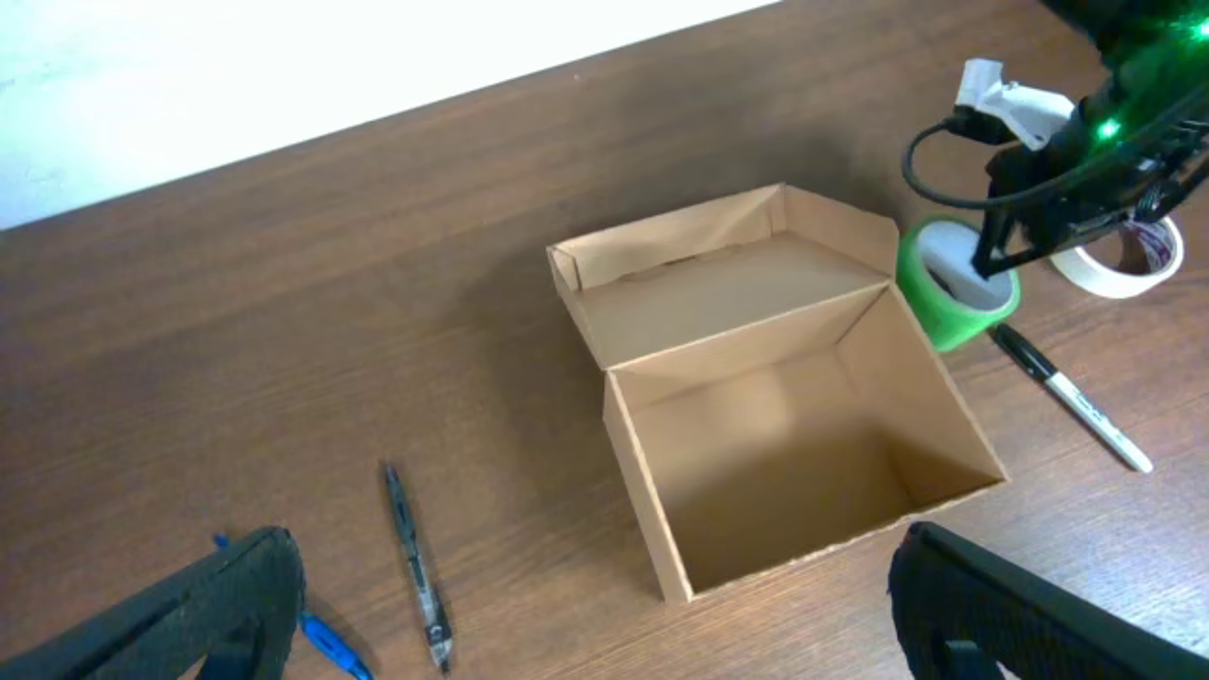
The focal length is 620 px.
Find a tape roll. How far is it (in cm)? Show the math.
Location: (958, 301)
Opposite edges: (924, 225), (985, 327)
Size in pixels = sqrt((985 - 924)^2 + (327 - 225)^2) = 119 px
Real size: about 8.3 cm
Depth = focal length * real size / size in pixels = 620 * 8.3 / 119 = 43.2 cm
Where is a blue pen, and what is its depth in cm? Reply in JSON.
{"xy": [322, 635], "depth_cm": 38.5}
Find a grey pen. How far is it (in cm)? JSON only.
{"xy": [439, 633], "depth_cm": 38.6}
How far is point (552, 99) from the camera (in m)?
0.570
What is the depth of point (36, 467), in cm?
43.4
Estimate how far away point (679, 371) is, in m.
0.401
